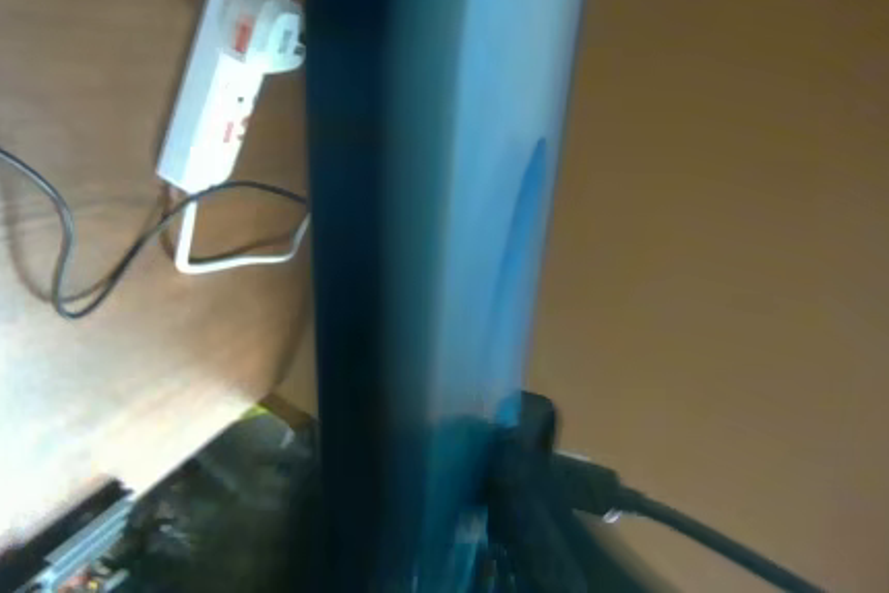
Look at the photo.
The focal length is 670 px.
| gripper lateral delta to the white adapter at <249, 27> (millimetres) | left: 108 |
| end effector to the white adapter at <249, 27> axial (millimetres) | 354 |
